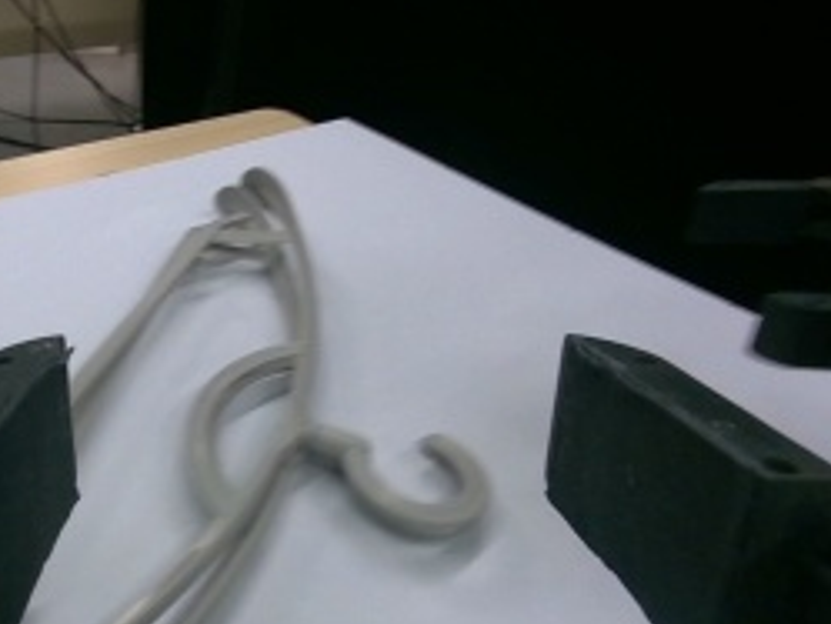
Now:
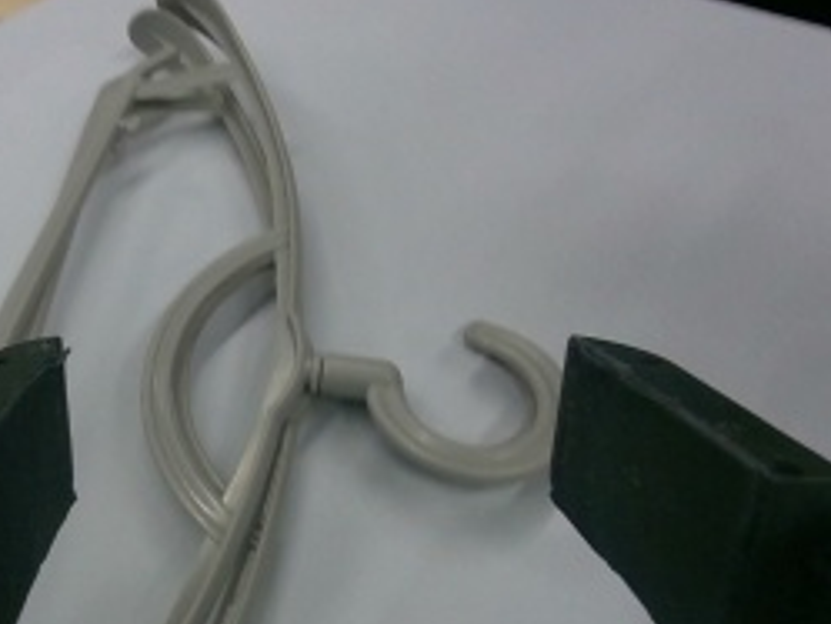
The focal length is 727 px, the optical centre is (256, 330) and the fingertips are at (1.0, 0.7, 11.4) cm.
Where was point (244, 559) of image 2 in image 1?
[237, 546]
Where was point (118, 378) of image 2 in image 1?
[163, 422]
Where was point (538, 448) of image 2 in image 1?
[474, 505]
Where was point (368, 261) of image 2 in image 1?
[363, 381]
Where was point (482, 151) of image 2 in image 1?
[463, 328]
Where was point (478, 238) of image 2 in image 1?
[448, 383]
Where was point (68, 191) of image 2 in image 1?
[152, 292]
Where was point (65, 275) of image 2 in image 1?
[134, 353]
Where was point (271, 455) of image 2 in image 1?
[268, 485]
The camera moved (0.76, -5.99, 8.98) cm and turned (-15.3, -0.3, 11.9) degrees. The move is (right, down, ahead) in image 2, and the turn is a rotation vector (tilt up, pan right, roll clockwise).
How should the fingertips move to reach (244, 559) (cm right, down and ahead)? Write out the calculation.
Match in image 1: (237, 546)
Lens distortion: small
With the camera's turn undone = (237, 546) rotated by (15.3, 0.3, -11.9) degrees = (265, 346)
Shift in y = 346 − 559 = -213 px
Pixels from centre = 346 − 330 = 16 px
Depth = (focal length × move down − pixels from centre × move ahead) ÷ shift = (727 × (-5.99) − 16 × 8.98) ÷ (-213) = (-4354.73 − 143.68) ÷ (-213) = -4498.41 ÷ (-213) = 21.1 cm
Right of the camera = (x − centre x) × depth ÷ focal length = (244 − 256) × 21.1 ÷ 727 = -0.3 cm
Down from the camera = (y − centre y) × depth ÷ focal length = (559 − 330) × 21.1 ÷ 727 = 6.6 cm
Offset = (right, down, depth) − fingertips = (-0.3, 6.6, 21.1) − (1.0, 0.7, 11.4) = (-1.3, 5.9, 9.7) cm
Is that point where the fingertips would close? no
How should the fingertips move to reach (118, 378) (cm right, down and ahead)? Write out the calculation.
Match in image 1: (163, 422)
Lens distortion: small
With the camera's turn undone = (163, 422) rotated by (15.3, 0.3, -11.9) degrees = (168, 245)
Shift in y = 245 − 378 = -133 px
Pixels from centre = 245 − 330 = -85 px
Depth = (focal length × move down − pixels from centre × move ahead) ÷ shift = (727 × (-5.99) − (-85) × 8.98) ÷ (-133) = (-4354.73 − (-763.3)) ÷ (-133) = -3591.43 ÷ (-133) = 27.0 cm
Right of the camera = (x − centre x) × depth ÷ focal length = (118 − 256) × 27.0 ÷ 727 = -5.1 cm
Down from the camera = (y − centre y) × depth ÷ focal length = (378 − 330) × 27.0 ÷ 727 = 1.8 cm
Offset = (right, down, depth) − fingertips = (-5.1, 1.8, 27.0) − (1.0, 0.7, 11.4) = (-6.1, 1.1, 15.6) cm
Is that point where the fingertips would close? no
